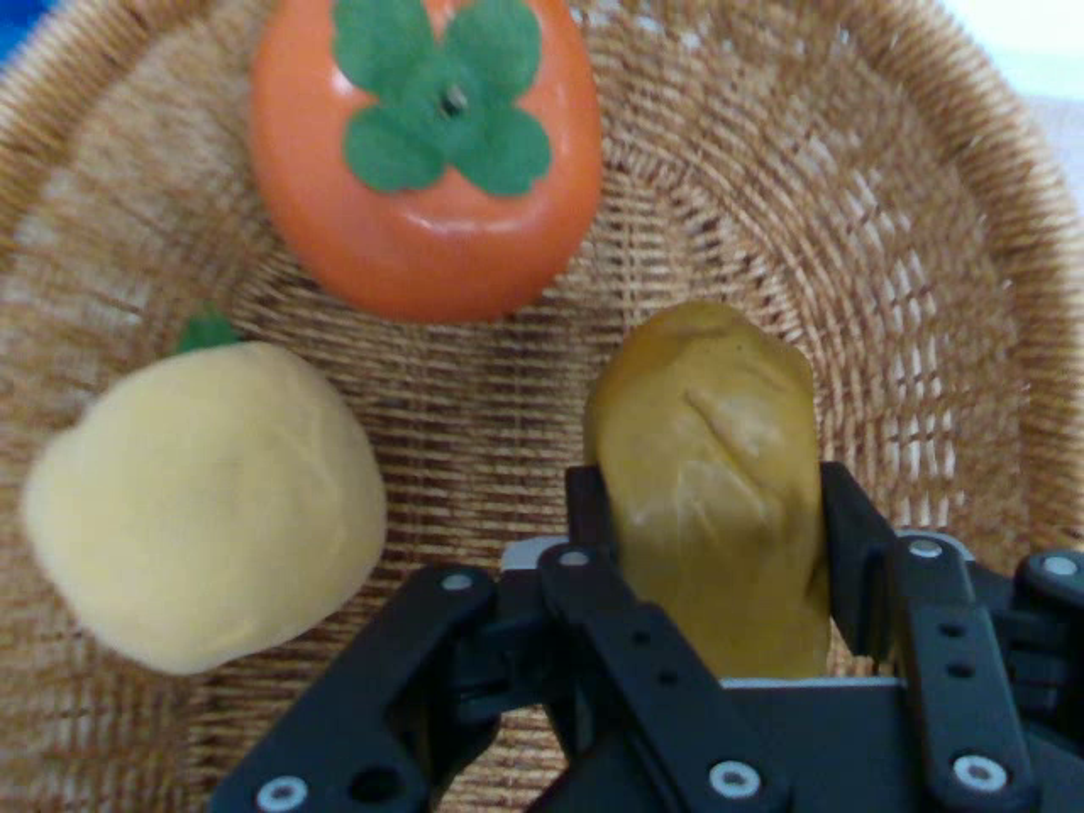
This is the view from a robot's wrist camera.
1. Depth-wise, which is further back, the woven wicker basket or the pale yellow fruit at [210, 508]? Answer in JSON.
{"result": "woven wicker basket"}
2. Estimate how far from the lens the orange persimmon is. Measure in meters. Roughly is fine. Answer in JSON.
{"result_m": 0.23}
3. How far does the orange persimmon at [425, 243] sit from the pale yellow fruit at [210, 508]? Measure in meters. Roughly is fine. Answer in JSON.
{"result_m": 0.07}
